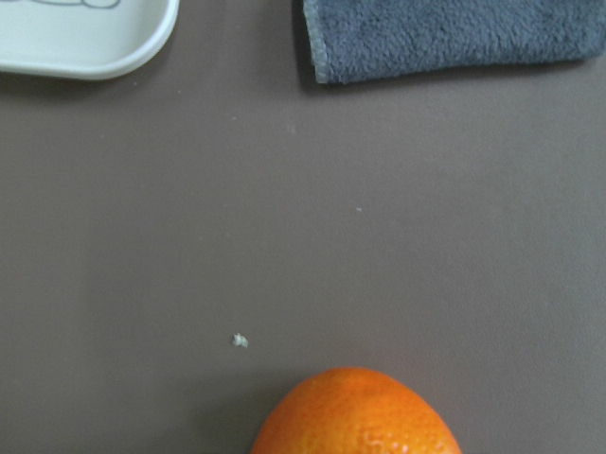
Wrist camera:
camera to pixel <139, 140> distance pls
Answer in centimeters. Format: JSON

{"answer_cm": 18.7}

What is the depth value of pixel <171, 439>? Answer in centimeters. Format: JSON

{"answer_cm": 17.2}

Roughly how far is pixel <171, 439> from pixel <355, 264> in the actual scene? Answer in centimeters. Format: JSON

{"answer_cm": 10.0}

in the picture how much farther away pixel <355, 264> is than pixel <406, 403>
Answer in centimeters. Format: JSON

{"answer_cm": 4.5}

